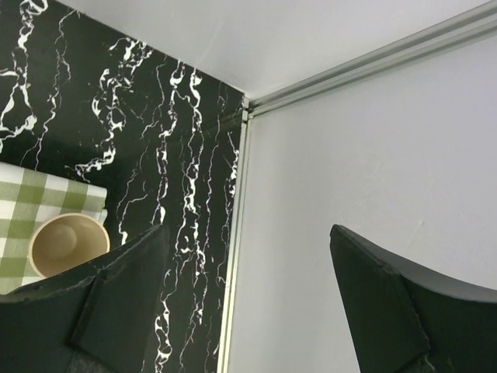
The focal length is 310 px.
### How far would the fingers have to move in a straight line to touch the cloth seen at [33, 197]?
roughly 36.5 centimetres

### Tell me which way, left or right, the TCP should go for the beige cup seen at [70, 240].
left

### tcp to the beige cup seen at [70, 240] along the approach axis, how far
roughly 13.7 centimetres

